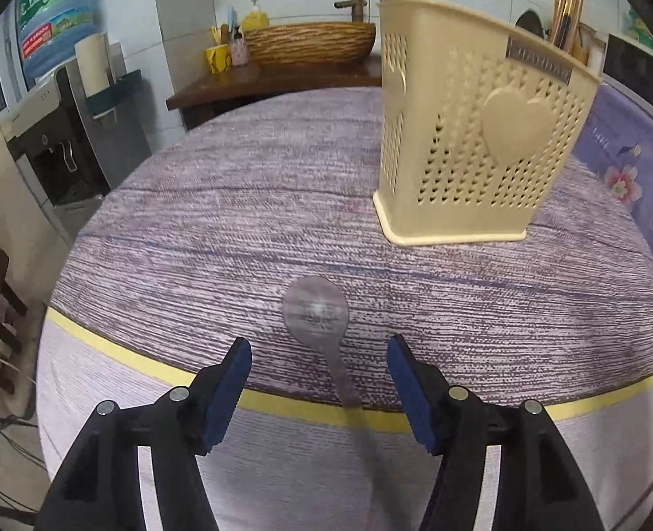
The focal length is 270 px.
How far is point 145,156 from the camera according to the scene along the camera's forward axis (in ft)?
2.406

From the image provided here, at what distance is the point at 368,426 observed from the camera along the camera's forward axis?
0.116 m

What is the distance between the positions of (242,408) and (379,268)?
0.118 metres

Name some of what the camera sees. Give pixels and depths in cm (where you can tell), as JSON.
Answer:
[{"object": "water dispenser", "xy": [74, 136]}, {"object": "woven basket", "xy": [310, 44], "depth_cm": 50.5}, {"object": "yellow band", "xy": [140, 358]}, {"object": "cream perforated utensil holder", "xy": [473, 149], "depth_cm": 12.6}, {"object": "metal spoon", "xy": [318, 316], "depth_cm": 15.5}]

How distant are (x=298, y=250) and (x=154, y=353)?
0.119 meters

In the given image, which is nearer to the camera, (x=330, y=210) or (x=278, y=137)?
(x=330, y=210)

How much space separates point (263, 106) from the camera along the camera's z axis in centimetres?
38.3

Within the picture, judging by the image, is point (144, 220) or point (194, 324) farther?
point (144, 220)

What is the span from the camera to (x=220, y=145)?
0.973ft

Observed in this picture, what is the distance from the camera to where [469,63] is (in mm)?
86

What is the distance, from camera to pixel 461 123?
11.3 cm

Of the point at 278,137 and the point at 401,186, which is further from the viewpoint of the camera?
the point at 278,137

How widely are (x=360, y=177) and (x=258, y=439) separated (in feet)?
0.723

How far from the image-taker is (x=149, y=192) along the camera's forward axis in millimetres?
244

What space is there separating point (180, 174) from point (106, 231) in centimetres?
10.5

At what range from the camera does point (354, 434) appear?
114 millimetres

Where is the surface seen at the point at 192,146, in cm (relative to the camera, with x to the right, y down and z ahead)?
(-17.5, -15.9, 30.5)

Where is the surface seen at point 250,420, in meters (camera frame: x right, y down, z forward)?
(-0.038, 0.078, 0.118)
